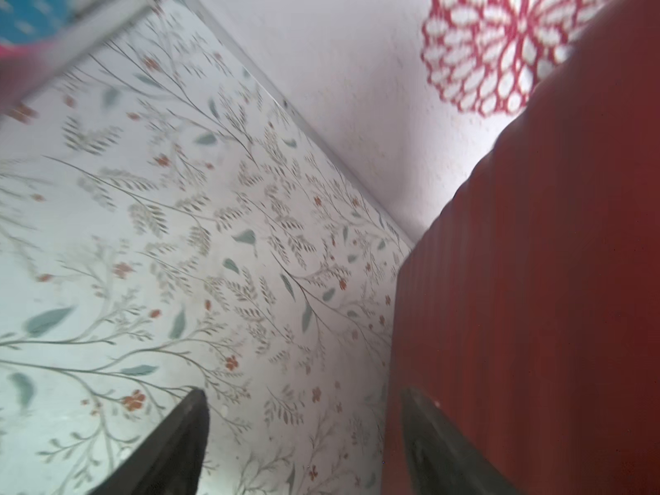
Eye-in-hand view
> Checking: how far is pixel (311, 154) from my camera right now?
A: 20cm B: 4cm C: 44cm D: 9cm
C
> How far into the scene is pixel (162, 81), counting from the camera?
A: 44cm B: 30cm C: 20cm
B
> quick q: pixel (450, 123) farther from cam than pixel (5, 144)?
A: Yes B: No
A
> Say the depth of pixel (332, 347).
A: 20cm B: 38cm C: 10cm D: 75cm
B
